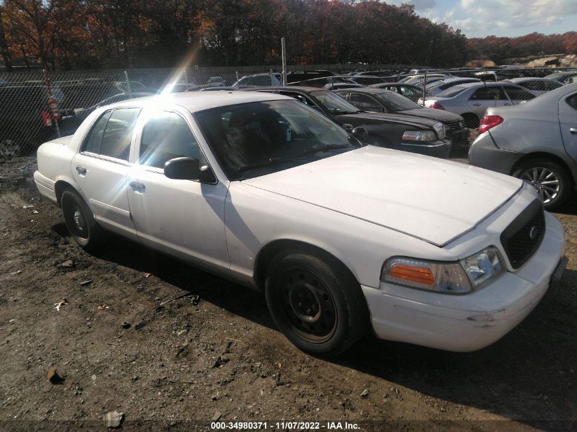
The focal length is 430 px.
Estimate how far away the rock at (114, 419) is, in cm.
242.2
